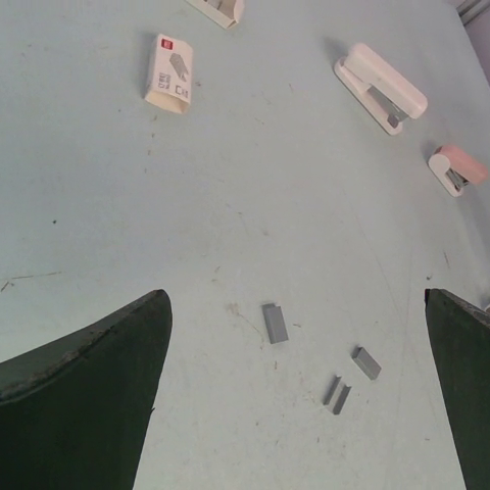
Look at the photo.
Could you work out how far sideways the hand needs to shift to line up with the stapler at column 388, row 96?
Answer:
right by 9.5 centimeters
how far forward must the claw go to be level with the stapler at column 388, row 96
Answer:
~34.4 centimeters
